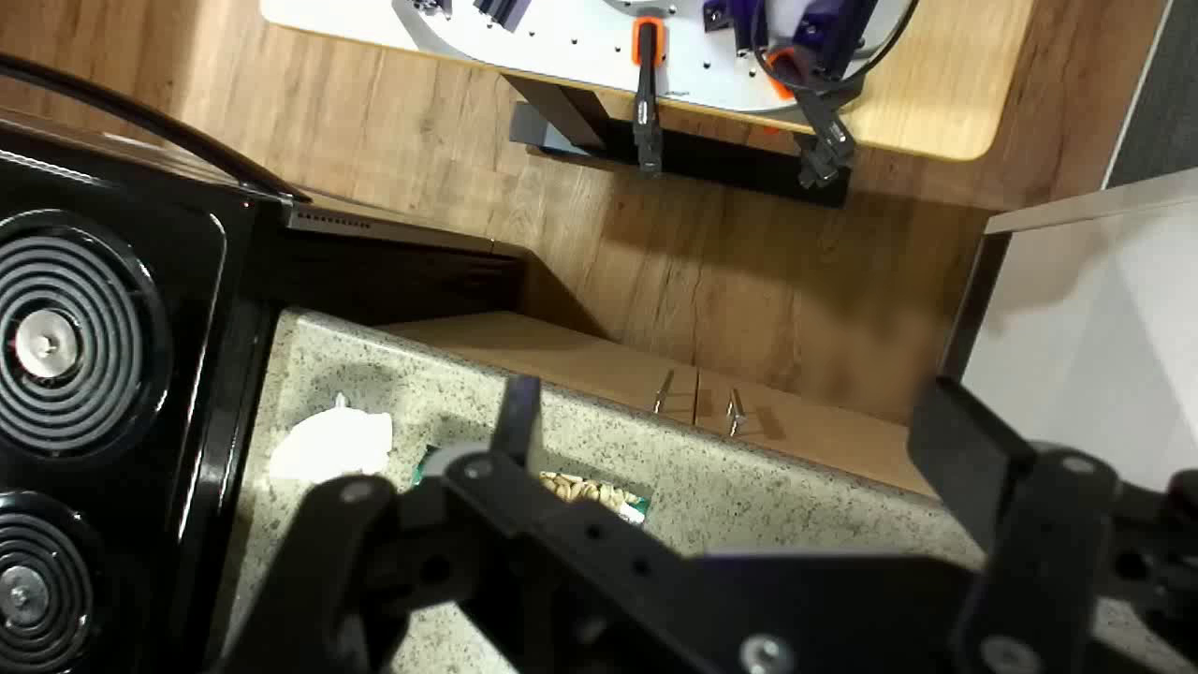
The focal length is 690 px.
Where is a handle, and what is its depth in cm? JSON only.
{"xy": [26, 71], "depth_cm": 68.6}
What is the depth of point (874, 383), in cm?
130.1
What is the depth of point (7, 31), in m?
1.555
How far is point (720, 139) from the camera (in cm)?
131.7
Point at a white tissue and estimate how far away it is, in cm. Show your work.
Location: (334, 446)
Opposite edges: (288, 433), (391, 445)
Size in pixels = sqrt((391 - 288)^2 + (445 - 433)^2) = 104 px
True size ≈ 9.9 cm
Depth = focal length * true size / size in pixels = 690 * 9.9 / 104 = 65.7 cm
